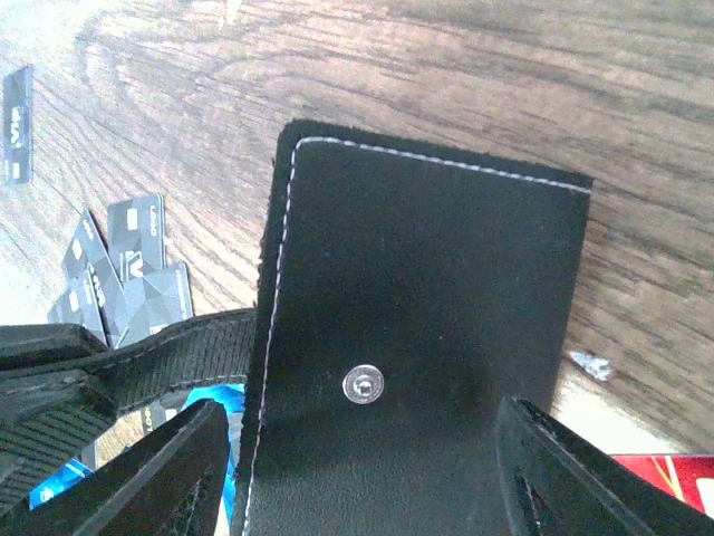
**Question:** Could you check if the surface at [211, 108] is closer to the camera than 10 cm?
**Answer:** no

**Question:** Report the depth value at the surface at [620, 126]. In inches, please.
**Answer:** 4.2 in

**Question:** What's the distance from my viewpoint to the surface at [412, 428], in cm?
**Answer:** 9.8 cm

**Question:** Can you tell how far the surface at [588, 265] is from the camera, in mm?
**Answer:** 111 mm

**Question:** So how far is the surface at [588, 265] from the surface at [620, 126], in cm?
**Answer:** 3.5 cm

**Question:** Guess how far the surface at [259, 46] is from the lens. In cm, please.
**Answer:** 17.8 cm

